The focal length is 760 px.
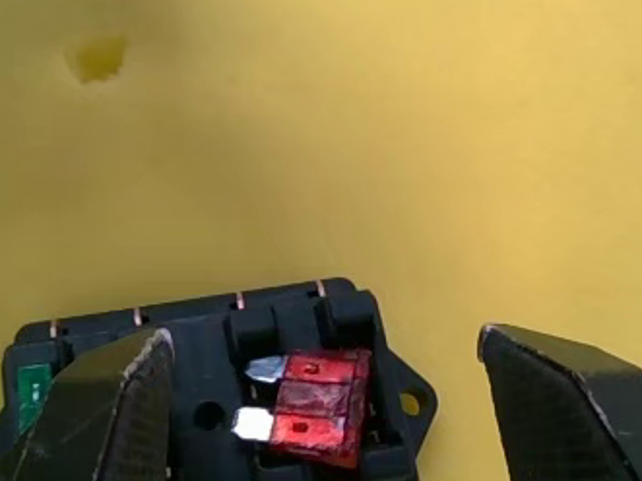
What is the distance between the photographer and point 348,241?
148 mm

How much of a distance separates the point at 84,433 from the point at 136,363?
14 mm

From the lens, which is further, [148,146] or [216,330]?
[148,146]

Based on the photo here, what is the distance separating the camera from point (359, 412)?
0.116m

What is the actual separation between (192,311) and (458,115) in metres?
0.070

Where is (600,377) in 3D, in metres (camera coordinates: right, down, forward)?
(0.028, 0.014, 0.077)

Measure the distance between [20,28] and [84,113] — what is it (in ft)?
0.082

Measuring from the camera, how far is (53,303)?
136 mm

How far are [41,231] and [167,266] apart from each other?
0.082 ft

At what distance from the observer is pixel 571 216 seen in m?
0.155

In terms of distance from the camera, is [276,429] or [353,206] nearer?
[276,429]

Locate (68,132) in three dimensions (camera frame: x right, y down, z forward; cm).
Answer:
(-5.0, -2.1, 14.9)

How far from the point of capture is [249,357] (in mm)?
121

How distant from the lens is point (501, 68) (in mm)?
167

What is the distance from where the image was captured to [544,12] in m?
0.174

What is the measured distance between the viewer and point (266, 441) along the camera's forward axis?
0.368ft

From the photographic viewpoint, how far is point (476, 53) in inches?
6.60

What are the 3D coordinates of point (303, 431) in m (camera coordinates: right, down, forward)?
(-0.003, 0.029, 0.113)

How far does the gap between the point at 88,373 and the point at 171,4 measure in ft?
0.350

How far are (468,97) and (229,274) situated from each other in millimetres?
63
